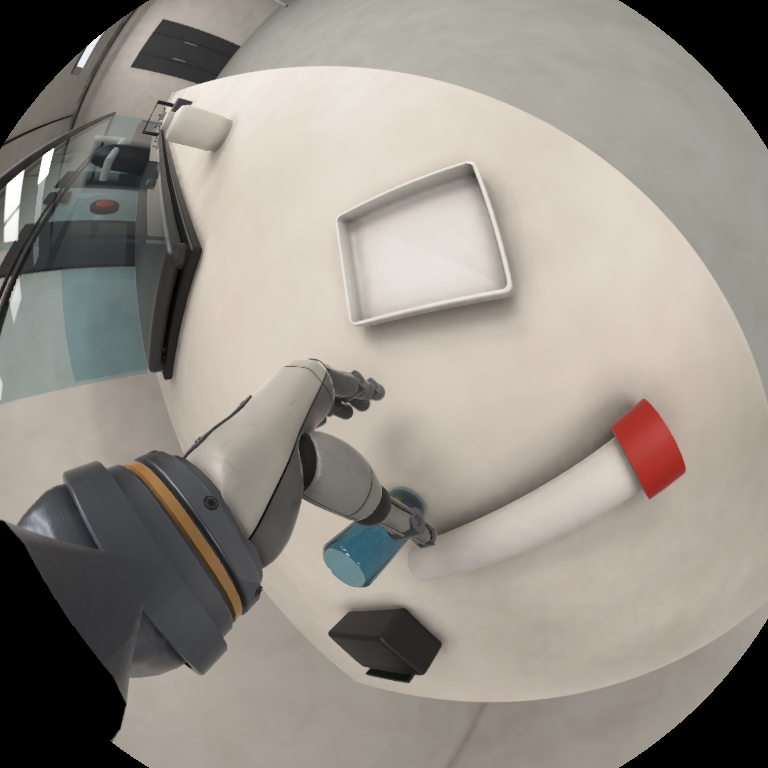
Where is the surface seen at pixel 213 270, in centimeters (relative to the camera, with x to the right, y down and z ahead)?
(-37.1, -24.7, 47.3)

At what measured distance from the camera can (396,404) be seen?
28.5 cm

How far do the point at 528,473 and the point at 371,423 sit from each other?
0.177m

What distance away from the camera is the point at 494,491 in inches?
9.48

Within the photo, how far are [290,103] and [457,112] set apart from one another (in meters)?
0.376

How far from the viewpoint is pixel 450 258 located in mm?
224

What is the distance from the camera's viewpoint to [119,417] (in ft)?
3.377

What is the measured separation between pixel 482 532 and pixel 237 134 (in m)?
0.900

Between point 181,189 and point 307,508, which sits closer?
point 307,508

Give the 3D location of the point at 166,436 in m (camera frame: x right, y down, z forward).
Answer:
(-1.268, 0.306, 1.207)

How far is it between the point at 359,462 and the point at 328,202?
0.327m

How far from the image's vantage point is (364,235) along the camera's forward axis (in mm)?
266

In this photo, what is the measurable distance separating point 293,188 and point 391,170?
0.173 metres

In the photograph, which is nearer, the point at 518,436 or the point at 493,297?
the point at 493,297

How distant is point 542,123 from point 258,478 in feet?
1.150

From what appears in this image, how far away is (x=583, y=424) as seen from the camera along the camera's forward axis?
0.618ft

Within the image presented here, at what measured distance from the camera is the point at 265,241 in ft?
1.193

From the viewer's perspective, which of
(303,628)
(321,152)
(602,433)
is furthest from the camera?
(303,628)

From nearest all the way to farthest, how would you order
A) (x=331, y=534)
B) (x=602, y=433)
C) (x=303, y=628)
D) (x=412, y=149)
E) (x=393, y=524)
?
(x=393, y=524) → (x=602, y=433) → (x=412, y=149) → (x=331, y=534) → (x=303, y=628)

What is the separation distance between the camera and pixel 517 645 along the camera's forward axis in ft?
0.781

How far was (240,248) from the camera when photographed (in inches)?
15.97

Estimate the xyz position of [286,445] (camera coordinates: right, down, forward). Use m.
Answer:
(-0.032, 0.020, 0.084)

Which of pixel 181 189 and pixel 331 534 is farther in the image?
pixel 181 189
